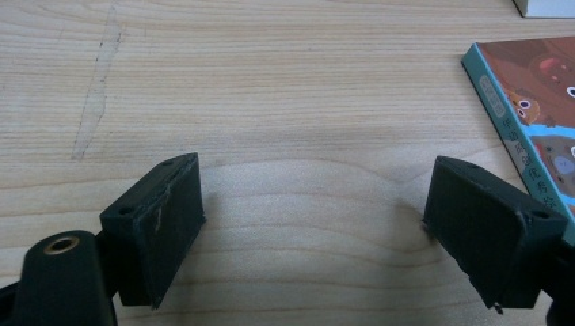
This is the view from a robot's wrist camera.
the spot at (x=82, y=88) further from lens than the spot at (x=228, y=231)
Yes

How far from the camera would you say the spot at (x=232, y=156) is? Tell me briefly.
The spot at (x=232, y=156) appears at a camera distance of 4.4 in.

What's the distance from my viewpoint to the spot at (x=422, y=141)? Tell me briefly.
Looking through the camera, the spot at (x=422, y=141) is about 4.6 in away.

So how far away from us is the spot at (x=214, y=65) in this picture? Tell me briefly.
The distance between the lens and the spot at (x=214, y=65) is 5.3 in.

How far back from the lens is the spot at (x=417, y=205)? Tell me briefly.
Relative to the camera, the spot at (x=417, y=205) sits at a depth of 4.1 in.

